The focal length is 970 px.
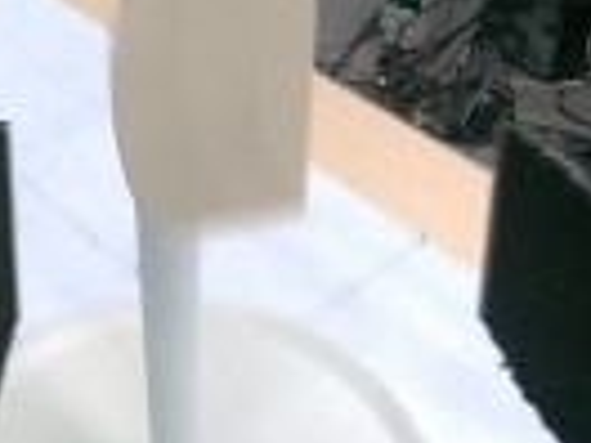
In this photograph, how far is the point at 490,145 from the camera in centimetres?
173.3

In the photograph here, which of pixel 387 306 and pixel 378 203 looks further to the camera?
pixel 378 203

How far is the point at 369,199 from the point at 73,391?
20.1cm

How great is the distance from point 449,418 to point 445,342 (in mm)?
41

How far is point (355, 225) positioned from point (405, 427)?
0.14 metres

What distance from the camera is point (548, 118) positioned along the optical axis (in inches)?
70.37

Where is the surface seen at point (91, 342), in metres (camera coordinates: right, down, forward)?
(-0.092, 0.054, 0.432)

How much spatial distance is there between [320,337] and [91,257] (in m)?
0.13

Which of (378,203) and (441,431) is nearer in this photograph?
(441,431)

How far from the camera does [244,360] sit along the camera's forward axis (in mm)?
430

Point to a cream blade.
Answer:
(217, 46)

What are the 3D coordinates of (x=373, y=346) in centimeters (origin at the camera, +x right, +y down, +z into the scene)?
(3.3, 5.6, 45.5)

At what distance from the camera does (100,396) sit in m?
0.41

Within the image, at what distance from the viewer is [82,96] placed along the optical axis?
602 mm

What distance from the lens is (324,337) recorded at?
0.44m

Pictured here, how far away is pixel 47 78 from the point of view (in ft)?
2.03

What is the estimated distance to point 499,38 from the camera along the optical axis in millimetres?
1881
